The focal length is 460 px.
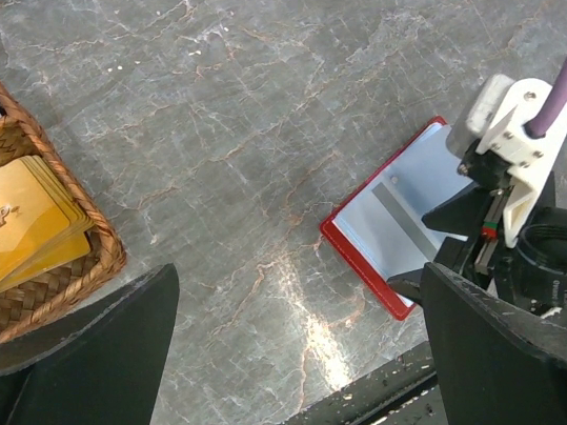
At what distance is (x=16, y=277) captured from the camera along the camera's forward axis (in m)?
0.291

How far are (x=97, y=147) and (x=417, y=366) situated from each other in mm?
301

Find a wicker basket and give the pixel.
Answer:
(104,255)

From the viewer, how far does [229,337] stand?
0.334m

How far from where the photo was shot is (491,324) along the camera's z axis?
0.303 ft

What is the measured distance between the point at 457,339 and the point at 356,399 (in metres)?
0.265

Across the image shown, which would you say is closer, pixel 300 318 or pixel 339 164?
pixel 300 318

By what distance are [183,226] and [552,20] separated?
0.437 m

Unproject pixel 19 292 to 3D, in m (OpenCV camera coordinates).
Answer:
(-0.172, 0.053, 0.304)

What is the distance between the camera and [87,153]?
331mm

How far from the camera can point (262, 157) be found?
36.2 cm

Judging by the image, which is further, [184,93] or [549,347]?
[184,93]

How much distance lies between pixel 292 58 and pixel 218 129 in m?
0.091

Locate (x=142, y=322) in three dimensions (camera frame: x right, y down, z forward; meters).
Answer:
(-0.035, 0.028, 0.116)

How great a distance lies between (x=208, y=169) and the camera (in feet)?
1.148

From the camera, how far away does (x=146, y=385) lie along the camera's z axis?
11.9 cm

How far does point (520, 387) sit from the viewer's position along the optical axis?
0.080 meters

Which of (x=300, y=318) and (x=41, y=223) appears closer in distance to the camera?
(x=41, y=223)
